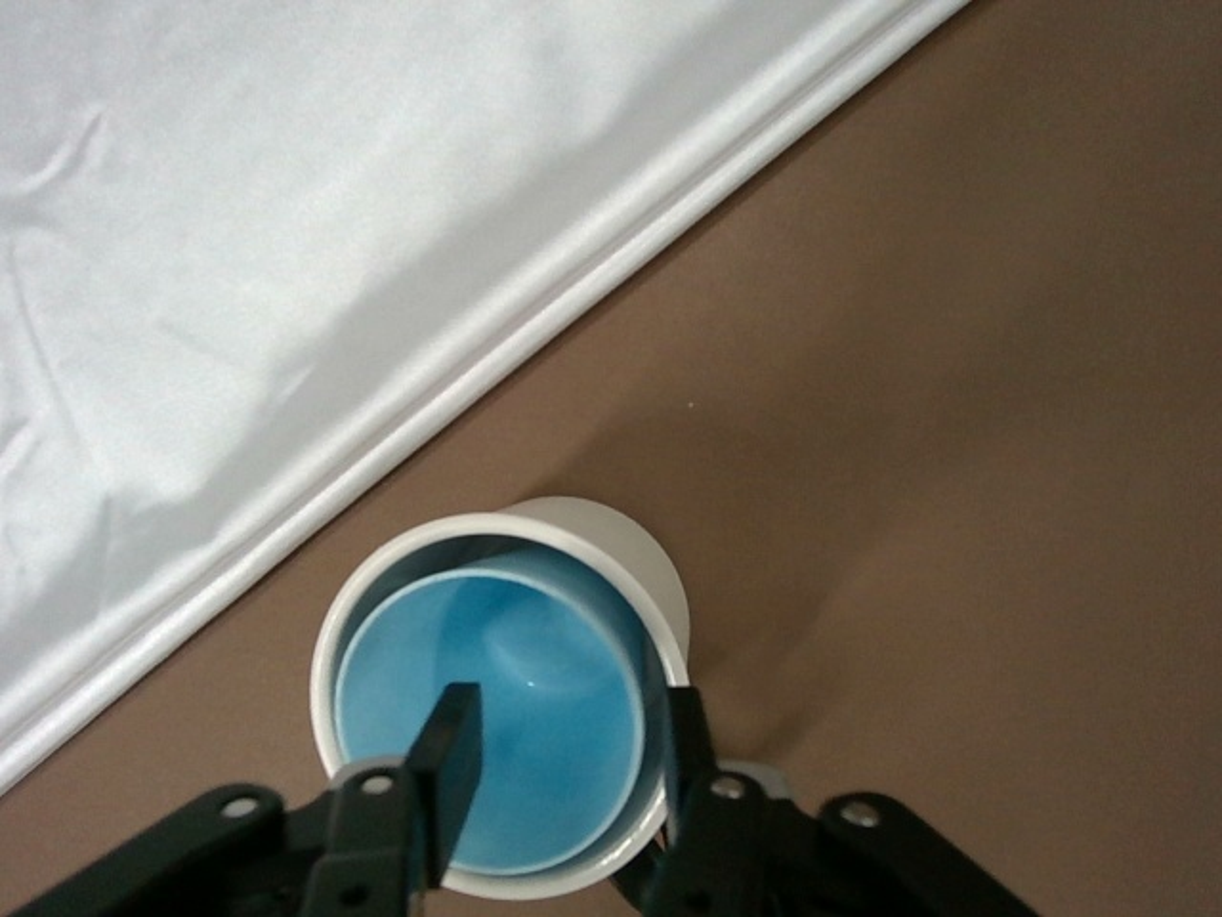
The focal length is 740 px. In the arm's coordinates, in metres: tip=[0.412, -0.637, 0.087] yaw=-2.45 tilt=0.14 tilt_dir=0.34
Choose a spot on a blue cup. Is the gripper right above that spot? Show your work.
Blue cup: pixel (524, 621)
Spot straight below the gripper: (613, 658)
Error right in the picture: about -0.029 m
Error up in the picture: about 0.011 m
Picture right, in the arm's axes = (cos(yaw), sin(yaw)) = (cos(-2.45), sin(-2.45)) = (-0.770, -0.638)
Picture up, in the arm's axes = (-sin(yaw), cos(yaw)) = (0.638, -0.770)
Move = error right * picture right + error up * picture up = -0.029 * (-0.770, -0.638) + 0.011 * (0.638, -0.770) = (0.029, 0.010) m
New position = tip + move = (0.412, -0.637) + (0.029, 0.010) = (0.441, -0.627) m
Distance to move = sqrt(0.029^2 + 0.010^2) = 0.031 m
Lined up (within 0.02 m)? 0.031 >= 0.02, so no
